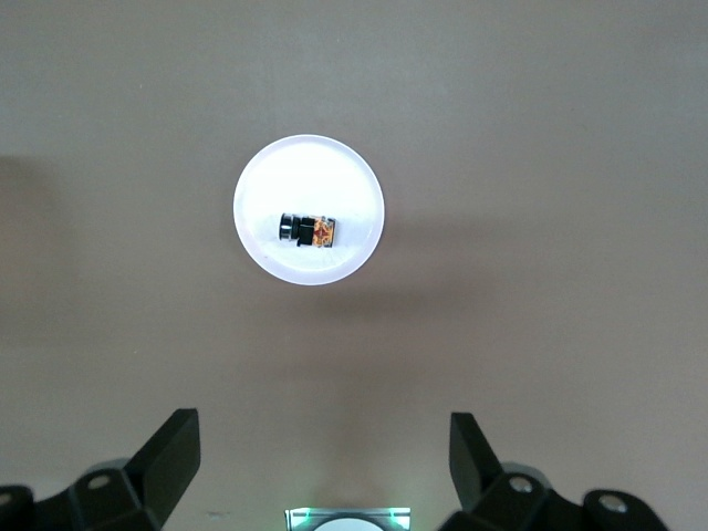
Q: So how far away from us is point <610, 20> in this picture?
[A] 1179 millimeters [B] 478 millimeters [C] 1852 millimeters [D] 751 millimeters
A: B
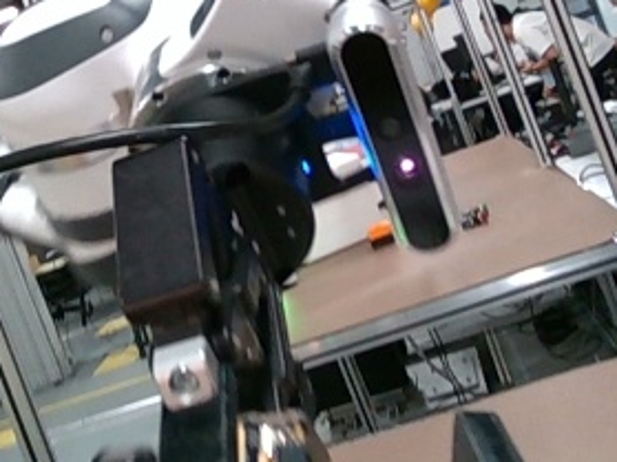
Q: So how far away from us is point <281, 427> in this picture?
[A] 293 millimeters [B] 177 millimeters
A: A
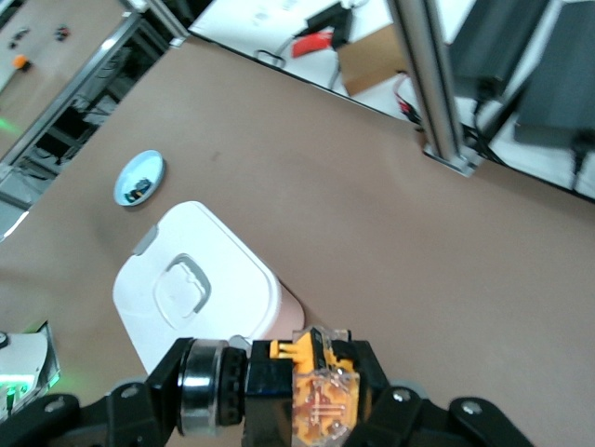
Q: So how far away from us is point <496, 427> in this picture?
[A] 173 millimeters [B] 96 millimeters
A: B
